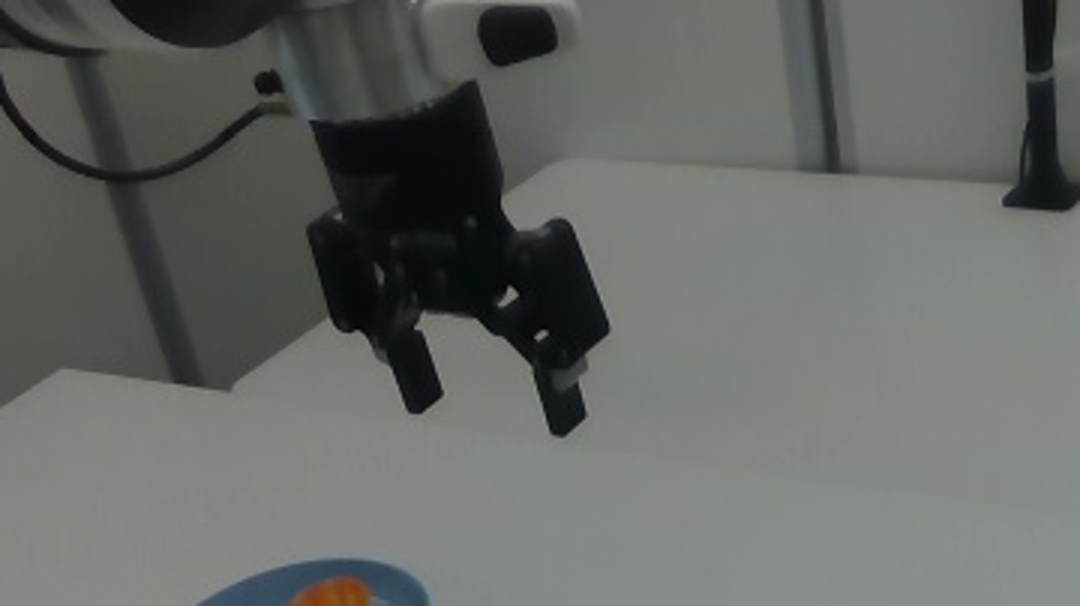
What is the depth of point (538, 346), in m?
0.831
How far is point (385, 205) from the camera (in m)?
0.791
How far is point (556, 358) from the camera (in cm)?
83.6
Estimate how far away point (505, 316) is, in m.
0.828
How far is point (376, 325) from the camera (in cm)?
88.0
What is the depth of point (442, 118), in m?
0.780
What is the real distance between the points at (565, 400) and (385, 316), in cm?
9.7
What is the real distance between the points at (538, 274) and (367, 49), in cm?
11.8
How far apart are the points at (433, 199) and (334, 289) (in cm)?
11.2
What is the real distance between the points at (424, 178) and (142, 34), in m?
0.146
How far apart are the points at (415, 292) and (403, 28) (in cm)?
14.1
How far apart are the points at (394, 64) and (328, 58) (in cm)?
2.7
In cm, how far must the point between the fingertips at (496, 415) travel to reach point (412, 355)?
5.2
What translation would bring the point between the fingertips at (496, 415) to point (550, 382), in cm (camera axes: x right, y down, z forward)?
3.2, -1.1, -4.6
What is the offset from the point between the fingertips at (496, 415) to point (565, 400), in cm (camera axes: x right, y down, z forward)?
3.9, -0.3, -4.2
